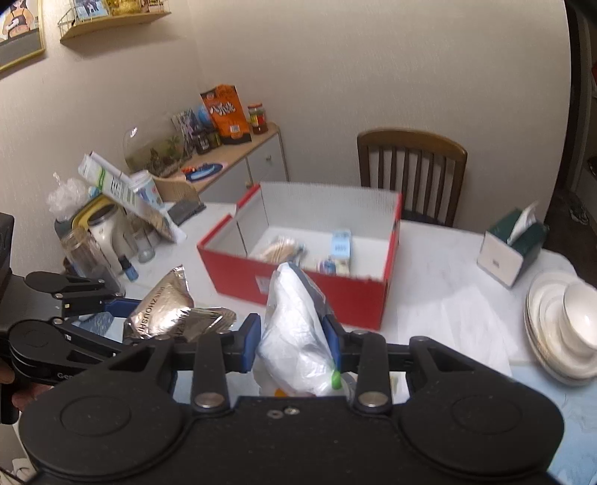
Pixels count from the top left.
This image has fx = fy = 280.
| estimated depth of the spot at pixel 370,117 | 989 millimetres |
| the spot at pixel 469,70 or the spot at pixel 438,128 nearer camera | The spot at pixel 469,70 |
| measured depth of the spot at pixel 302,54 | 898 millimetres |
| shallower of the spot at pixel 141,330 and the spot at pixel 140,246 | The spot at pixel 141,330 |
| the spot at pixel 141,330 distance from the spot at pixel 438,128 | 1135 millimetres |
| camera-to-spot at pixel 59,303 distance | 153 millimetres |
